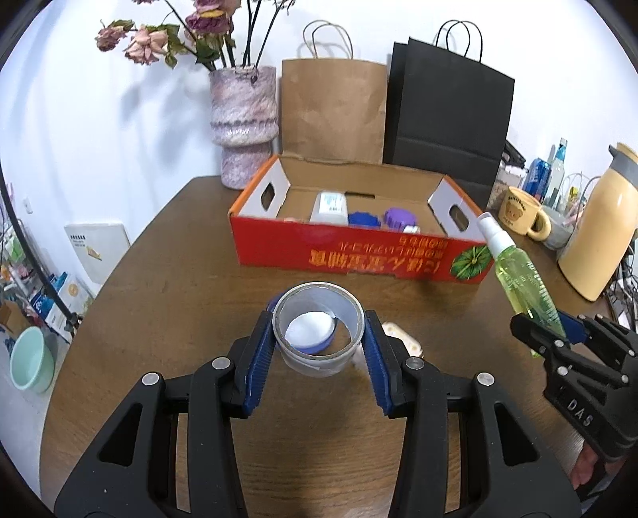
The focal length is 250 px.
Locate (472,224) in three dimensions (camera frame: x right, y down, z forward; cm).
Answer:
(22.6, -4.1, 30.6)

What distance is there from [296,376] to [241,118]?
37.9 cm

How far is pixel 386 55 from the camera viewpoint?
0.369 metres

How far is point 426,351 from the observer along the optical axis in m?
0.206

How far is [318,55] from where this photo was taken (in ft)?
1.231

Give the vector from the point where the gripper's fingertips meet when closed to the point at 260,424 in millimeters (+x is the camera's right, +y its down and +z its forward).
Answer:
(-42, 95, 18)

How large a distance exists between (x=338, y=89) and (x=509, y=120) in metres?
0.356

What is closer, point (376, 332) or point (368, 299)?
point (376, 332)

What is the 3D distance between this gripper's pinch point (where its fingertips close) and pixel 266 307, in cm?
11.9

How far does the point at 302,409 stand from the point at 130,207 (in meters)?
0.745

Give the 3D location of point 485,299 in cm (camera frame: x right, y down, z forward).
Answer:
(21.5, 6.0, 25.8)

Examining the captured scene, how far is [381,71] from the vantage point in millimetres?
356

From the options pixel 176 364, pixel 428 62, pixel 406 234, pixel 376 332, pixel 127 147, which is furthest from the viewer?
pixel 127 147

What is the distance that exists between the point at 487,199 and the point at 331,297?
50.7 centimetres

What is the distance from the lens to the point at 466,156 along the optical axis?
1.295 feet

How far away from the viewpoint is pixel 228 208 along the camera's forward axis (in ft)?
1.299

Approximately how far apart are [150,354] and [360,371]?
19.6cm

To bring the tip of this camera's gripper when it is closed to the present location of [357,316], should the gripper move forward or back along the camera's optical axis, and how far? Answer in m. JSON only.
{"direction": "back", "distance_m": 0.018}

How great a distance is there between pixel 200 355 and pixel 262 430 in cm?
8.9

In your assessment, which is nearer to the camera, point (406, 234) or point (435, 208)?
point (406, 234)

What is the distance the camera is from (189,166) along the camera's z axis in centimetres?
52.1

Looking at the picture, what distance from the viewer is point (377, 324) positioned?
10.1 cm

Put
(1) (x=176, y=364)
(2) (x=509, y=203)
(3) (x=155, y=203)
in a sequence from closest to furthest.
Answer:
1. (1) (x=176, y=364)
2. (2) (x=509, y=203)
3. (3) (x=155, y=203)

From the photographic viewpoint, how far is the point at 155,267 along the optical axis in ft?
0.892

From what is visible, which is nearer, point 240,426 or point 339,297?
point 339,297

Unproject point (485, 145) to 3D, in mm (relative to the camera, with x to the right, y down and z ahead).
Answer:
(340, -216, 374)

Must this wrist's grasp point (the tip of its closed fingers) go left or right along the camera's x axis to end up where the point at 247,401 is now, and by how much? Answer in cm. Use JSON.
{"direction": "left", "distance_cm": 2.0}
